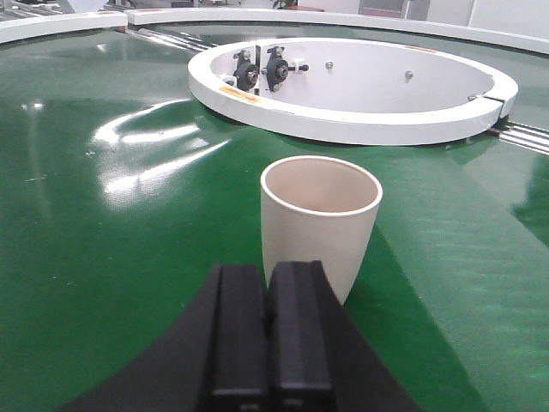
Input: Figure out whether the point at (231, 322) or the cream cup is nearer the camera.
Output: the point at (231, 322)
